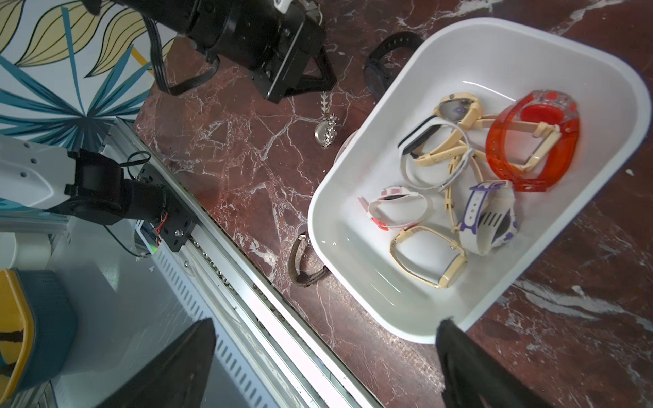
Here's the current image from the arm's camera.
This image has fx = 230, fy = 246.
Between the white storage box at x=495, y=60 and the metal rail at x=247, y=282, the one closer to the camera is the white storage box.
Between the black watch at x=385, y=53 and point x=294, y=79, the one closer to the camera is point x=294, y=79.
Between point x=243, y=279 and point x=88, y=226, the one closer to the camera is point x=243, y=279.
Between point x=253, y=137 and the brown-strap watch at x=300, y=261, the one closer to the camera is the brown-strap watch at x=300, y=261.
